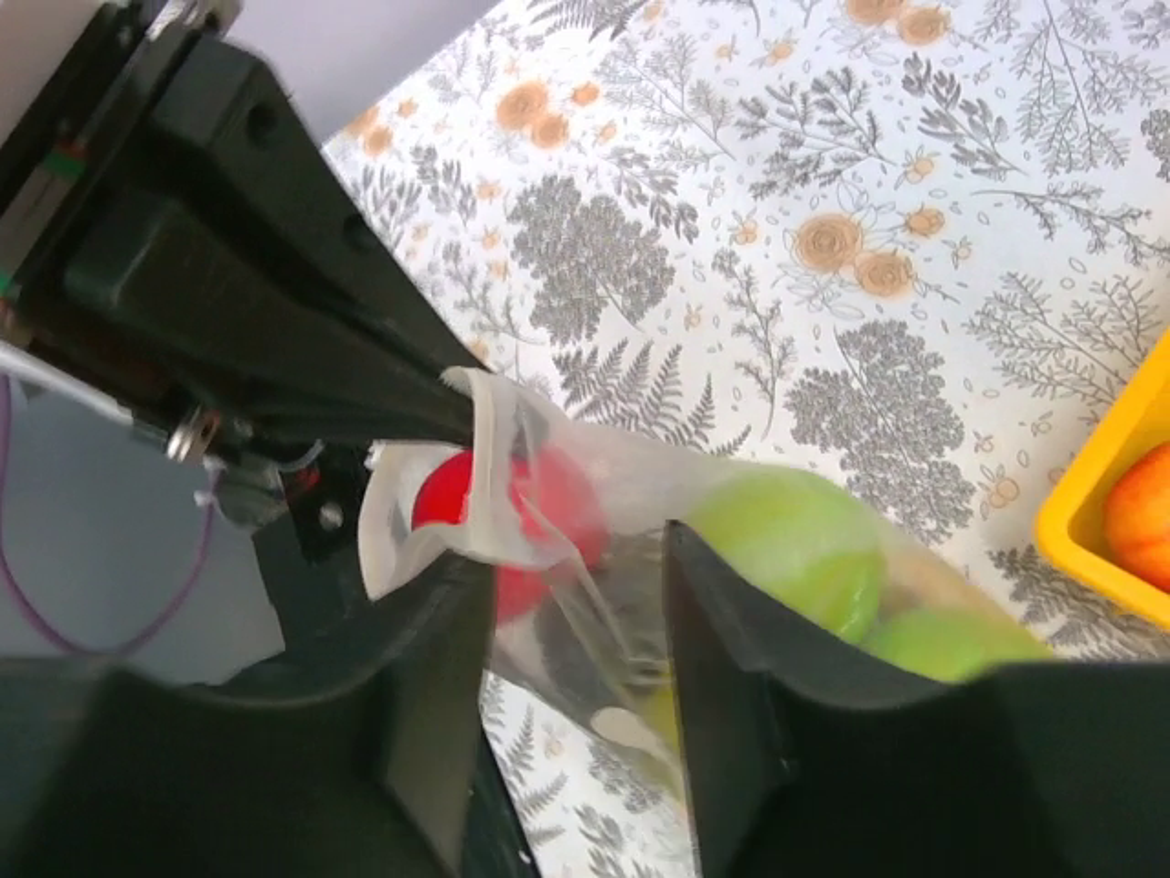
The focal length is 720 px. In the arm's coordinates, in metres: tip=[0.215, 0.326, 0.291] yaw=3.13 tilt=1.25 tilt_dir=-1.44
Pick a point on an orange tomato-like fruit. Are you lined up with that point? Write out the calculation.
Orange tomato-like fruit: pixel (1139, 498)
Going straight down, the gripper lands at: (780, 644)
Gap right in the image ≈ 0.159 m
Gap up in the image ≈ 0.049 m
Image right, in the arm's axes = (cos(yaw), sin(yaw)) = (cos(3.13), sin(3.13)) = (-1.000, 0.012)
Image up, in the arm's axes = (-sin(yaw), cos(yaw)) = (-0.012, -1.000)
Move = gap right × image right + gap up × image up = 0.159 × (-1.000, 0.012) + 0.049 × (-0.012, -1.000) = (-0.160, -0.047) m
New position = tip + move = (0.215, 0.326) + (-0.160, -0.047) = (0.055, 0.279) m
Length of the move = √((-0.160)² + (-0.047)²) = 0.167 m
Lined up (within 0.02 m)? 0.167 ≥ 0.02, so no
